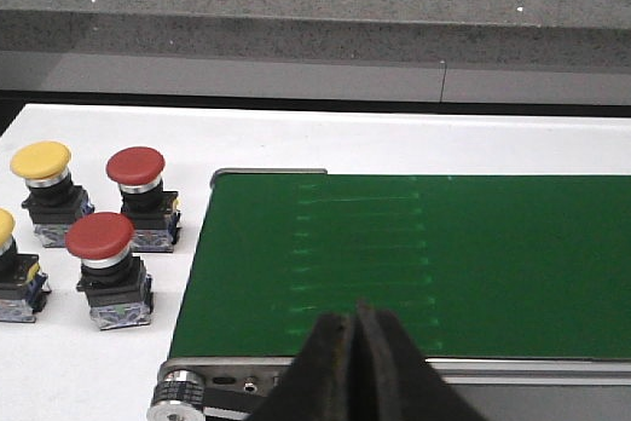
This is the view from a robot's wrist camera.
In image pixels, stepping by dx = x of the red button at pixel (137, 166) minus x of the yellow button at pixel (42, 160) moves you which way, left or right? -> right
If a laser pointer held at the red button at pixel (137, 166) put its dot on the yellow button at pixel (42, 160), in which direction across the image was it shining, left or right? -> left
